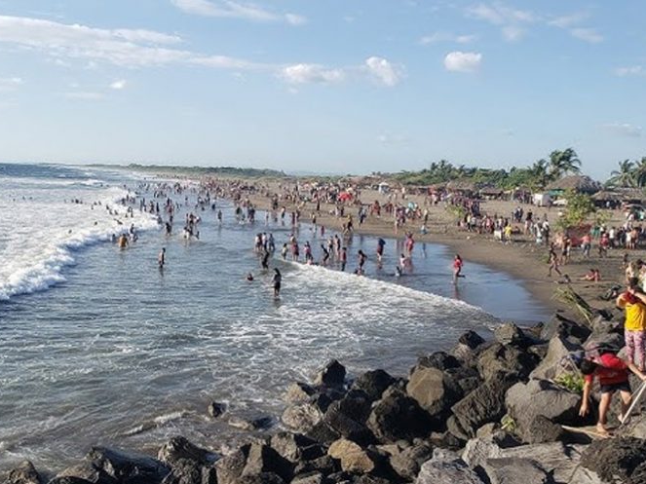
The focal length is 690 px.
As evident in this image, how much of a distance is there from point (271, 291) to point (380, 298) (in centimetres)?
438

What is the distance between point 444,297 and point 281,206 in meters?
46.7

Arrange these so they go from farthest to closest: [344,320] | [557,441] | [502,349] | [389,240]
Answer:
[389,240] → [344,320] → [502,349] → [557,441]

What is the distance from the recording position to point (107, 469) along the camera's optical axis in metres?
10.4

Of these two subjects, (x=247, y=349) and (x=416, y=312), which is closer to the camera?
(x=247, y=349)

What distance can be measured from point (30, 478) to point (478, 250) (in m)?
32.4

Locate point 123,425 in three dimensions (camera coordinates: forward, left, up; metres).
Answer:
(13.22, 3.84, -3.52)

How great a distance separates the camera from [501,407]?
11.9m

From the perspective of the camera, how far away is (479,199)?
236 ft

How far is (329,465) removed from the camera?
408 inches

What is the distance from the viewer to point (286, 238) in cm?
4636

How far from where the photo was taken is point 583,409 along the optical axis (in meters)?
9.85

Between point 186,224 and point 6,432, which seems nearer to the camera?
point 6,432

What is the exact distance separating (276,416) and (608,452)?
754 centimetres

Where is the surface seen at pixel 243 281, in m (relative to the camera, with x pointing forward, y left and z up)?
(29.39, 3.42, -1.71)

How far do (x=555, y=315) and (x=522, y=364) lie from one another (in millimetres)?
5154

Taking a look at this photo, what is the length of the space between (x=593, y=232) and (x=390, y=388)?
3128 cm

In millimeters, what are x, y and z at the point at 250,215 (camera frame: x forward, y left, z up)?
(56499, 5931, 2163)

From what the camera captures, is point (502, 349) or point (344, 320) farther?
point (344, 320)

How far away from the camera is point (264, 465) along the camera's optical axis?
32.8ft

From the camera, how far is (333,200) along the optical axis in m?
77.5

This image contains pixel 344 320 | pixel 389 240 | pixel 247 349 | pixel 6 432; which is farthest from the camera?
pixel 389 240

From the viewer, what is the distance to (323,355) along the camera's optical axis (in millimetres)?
18266
